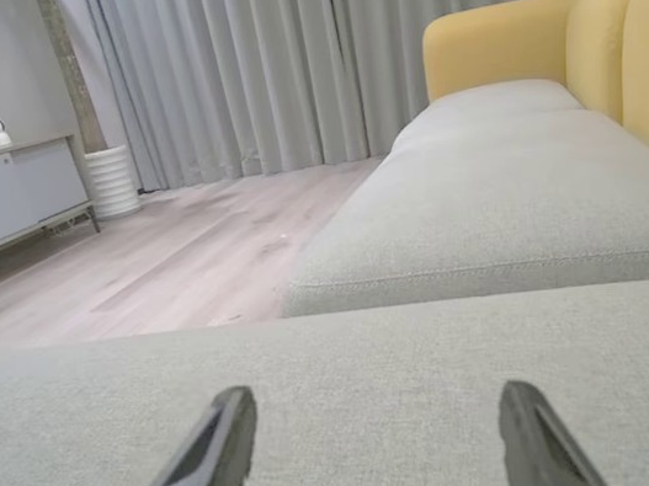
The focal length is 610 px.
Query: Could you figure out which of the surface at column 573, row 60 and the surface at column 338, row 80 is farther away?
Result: the surface at column 338, row 80
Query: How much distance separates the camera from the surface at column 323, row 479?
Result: 0.28 m
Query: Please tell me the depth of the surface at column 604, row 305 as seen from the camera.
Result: 0.41 m
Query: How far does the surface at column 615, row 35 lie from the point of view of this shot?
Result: 1.58 m
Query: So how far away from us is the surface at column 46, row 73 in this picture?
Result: 3.73 m
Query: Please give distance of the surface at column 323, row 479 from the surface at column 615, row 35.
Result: 1.63 m
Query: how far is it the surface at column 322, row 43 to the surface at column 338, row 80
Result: 0.22 m
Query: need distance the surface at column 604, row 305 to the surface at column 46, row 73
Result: 3.88 m
